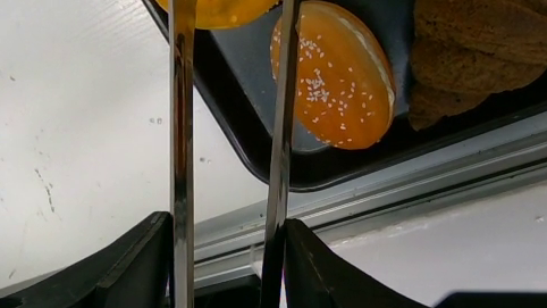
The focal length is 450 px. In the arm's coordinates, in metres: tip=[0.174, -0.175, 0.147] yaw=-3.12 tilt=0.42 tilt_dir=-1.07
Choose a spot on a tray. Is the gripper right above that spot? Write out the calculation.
Tray: pixel (234, 76)
Where the gripper would land: (281, 92)
Offset right in the image ≈ -0.029 m
Offset up in the image ≈ 0.008 m
Image right, in the arm's axes = (cos(yaw), sin(yaw)) = (cos(-3.12), sin(-3.12)) = (-1.000, -0.022)
Image up, in the arm's axes = (-sin(yaw), cos(yaw)) = (0.022, -1.000)
Move = offset right × image right + offset up × image up = -0.029 × (-1.000, -0.022) + 0.008 × (0.022, -1.000) = (0.029, -0.007) m
Goal = tip + move = (0.174, -0.175) + (0.029, -0.007) = (0.203, -0.182) m
Length of the move = √(0.029² + (-0.007)²) = 0.030 m
Lined up (within 0.02 m)? 0.030 ≥ 0.02, so no
